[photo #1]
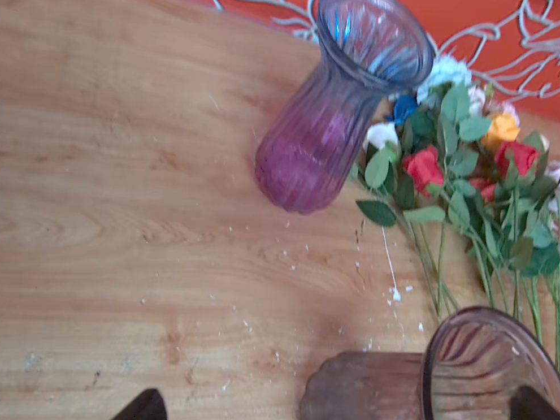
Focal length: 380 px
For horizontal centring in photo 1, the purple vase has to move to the left.
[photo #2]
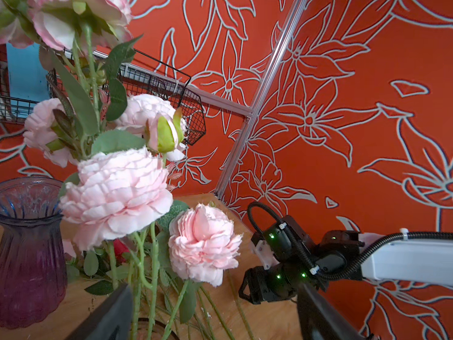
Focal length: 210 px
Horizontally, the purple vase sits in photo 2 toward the left.
